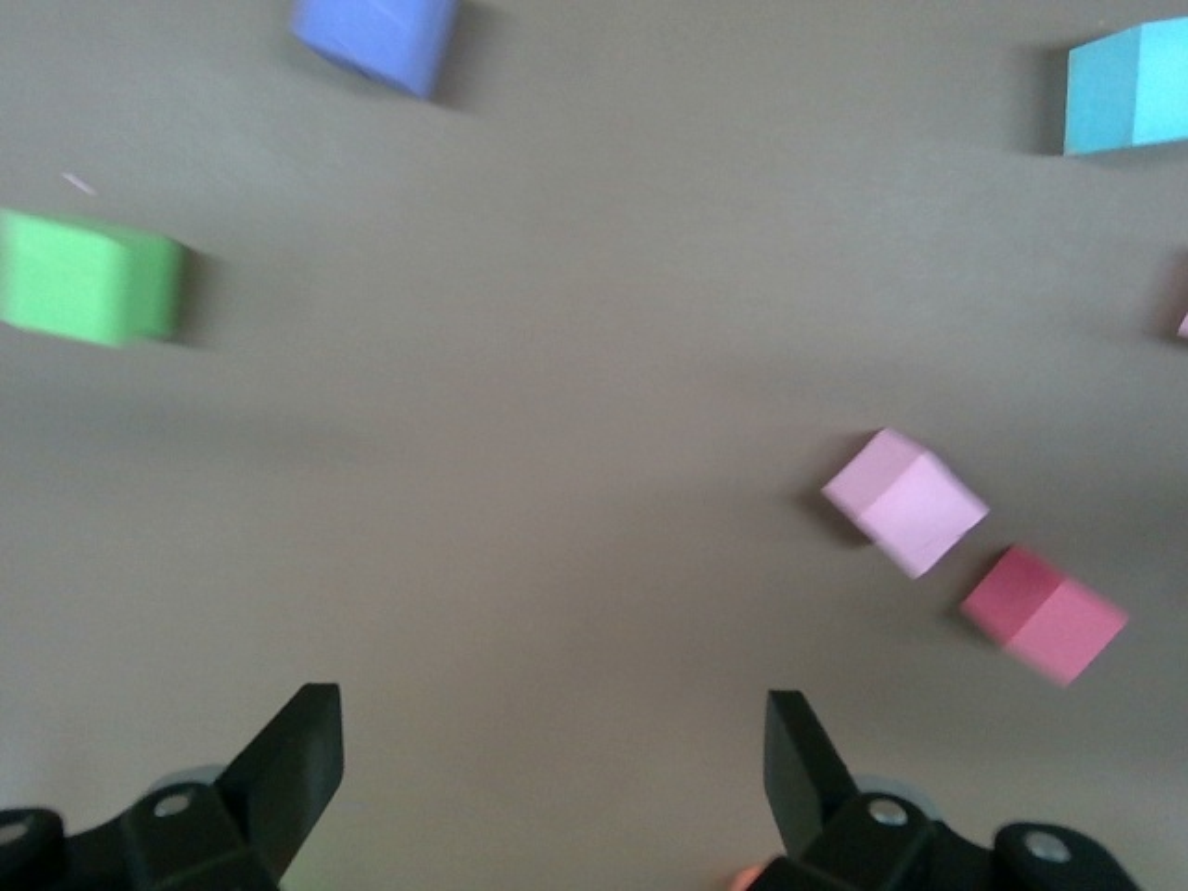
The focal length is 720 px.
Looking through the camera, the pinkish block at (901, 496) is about 45.1 cm away.
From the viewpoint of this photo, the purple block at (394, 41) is 37.3 cm away.
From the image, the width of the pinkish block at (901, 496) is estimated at 8.3 cm.
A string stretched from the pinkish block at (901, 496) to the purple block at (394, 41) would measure 39.1 cm.
